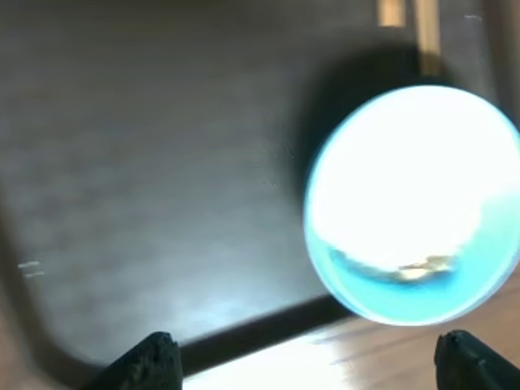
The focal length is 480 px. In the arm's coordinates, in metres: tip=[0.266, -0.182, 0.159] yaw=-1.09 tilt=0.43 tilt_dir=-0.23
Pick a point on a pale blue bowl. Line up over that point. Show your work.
Pale blue bowl: at (419, 303)
Going straight down, the gripper lands at: (213, 211)
Offset right in the image ≈ 0.106 m
Offset up in the image ≈ -0.048 m
Image right, in the arm's axes = (cos(yaw), sin(yaw)) = (cos(-1.09), sin(-1.09)) = (0.462, -0.887)
Image up, in the arm's axes = (-sin(yaw), cos(yaw)) = (0.887, 0.462)
Move = offset right * image right + offset up * image up = 0.106 * (0.462, -0.887) + (-0.048) * (0.887, 0.462) = (0.006, -0.116) m
New position = tip + move = (0.266, -0.182) + (0.006, -0.116) = (0.272, -0.298) m
Distance to move = sqrt(0.006^2 + (-0.116)^2) = 0.116 m
Lined up before the move (within 0.02 m)? 0.116 >= 0.02, so no
